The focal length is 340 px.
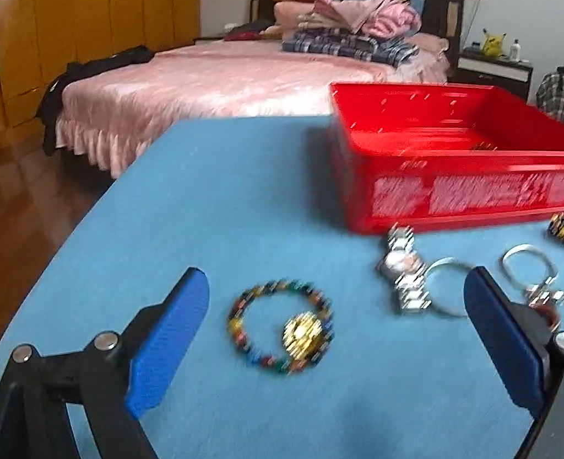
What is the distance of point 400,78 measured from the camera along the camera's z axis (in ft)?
4.327

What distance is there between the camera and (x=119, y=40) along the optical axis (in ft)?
8.452

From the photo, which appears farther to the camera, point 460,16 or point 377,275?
point 460,16

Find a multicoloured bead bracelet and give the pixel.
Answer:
[280,328]

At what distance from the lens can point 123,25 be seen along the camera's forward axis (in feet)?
8.319

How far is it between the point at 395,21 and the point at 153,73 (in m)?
1.017

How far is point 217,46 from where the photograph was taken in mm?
1937

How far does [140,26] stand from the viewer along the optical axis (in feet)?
8.790

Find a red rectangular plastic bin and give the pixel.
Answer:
(473, 185)

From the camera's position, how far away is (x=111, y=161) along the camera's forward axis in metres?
1.044

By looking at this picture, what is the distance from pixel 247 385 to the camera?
0.158 meters

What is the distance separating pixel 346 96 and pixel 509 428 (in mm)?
383

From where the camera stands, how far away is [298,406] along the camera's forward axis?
0.483ft

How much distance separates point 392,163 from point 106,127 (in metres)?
1.150

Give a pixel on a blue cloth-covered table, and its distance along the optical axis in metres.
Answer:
(236,207), 0.292 metres

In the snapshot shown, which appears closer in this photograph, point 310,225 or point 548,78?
point 310,225

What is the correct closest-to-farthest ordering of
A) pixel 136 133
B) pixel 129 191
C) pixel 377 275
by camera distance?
pixel 377 275 → pixel 129 191 → pixel 136 133

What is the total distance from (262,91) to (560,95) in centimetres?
185.4

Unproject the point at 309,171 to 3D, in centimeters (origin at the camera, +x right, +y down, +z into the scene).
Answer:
(2.7, -5.9, 33.8)

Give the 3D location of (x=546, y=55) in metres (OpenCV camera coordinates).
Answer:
(1.741, -1.125, 1.522)
